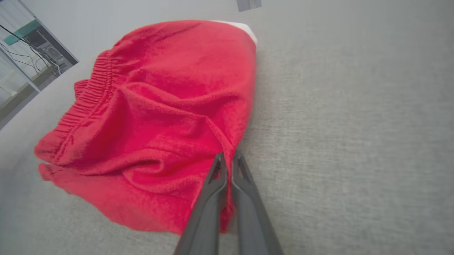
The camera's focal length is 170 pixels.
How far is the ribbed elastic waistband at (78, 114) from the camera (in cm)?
14.8
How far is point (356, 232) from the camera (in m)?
0.07
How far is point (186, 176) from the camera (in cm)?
10.6
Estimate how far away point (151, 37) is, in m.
0.15
